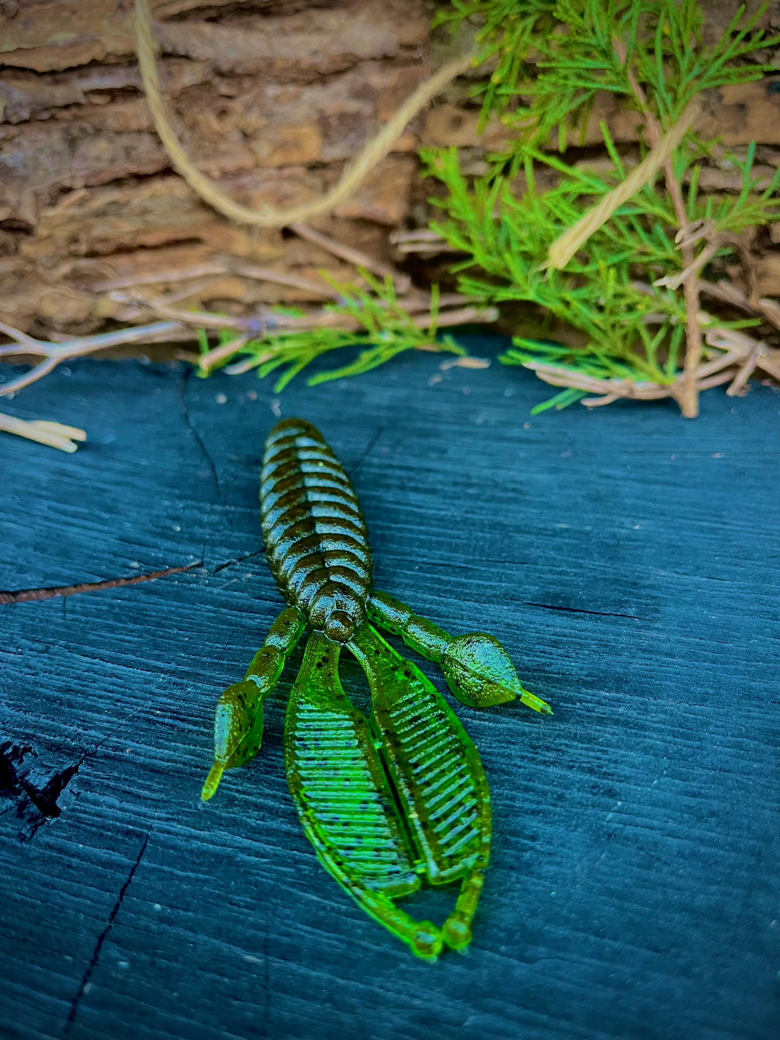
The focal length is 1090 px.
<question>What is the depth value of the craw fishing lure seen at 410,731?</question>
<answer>Estimated at 0.171 metres.</answer>
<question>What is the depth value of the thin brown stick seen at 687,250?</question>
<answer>Estimated at 0.220 metres.</answer>
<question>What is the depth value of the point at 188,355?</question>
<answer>Estimated at 0.266 metres.</answer>
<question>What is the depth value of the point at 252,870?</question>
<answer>Estimated at 0.161 metres.</answer>
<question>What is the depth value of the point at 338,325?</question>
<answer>Estimated at 0.265 metres.</answer>
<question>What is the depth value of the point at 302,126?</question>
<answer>Estimated at 0.243 metres.</answer>
